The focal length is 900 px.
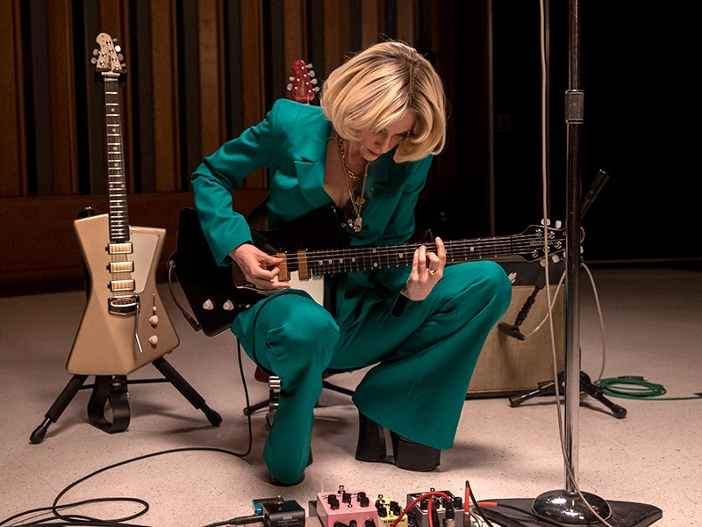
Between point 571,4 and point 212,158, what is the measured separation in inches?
41.7

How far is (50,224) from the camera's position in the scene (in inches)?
221

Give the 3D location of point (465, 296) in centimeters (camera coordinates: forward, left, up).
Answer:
(228, -29, -8)

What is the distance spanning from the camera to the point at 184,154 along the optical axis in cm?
621

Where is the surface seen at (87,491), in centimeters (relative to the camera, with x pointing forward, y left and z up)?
(221, 65, -56)

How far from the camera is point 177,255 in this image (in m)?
2.44

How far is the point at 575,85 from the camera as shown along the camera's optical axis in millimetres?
1799

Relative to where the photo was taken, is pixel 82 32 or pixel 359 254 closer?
pixel 359 254

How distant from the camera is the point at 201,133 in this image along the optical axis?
20.3 feet

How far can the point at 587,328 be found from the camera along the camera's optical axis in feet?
13.7

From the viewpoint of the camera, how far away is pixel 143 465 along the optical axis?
242cm

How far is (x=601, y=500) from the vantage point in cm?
197

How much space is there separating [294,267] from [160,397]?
109 cm

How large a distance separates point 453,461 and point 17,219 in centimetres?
393

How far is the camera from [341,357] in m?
2.40

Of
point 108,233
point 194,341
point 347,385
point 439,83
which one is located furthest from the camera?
point 194,341

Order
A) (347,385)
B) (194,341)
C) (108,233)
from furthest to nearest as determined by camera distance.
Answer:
(194,341) > (347,385) > (108,233)

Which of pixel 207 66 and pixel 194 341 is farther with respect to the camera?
pixel 207 66

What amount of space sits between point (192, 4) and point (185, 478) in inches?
175

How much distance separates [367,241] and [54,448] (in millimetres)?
1089

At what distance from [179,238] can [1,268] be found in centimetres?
349

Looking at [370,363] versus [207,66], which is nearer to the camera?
[370,363]

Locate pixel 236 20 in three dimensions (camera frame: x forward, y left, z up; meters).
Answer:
(6.22, 0.79, 1.68)
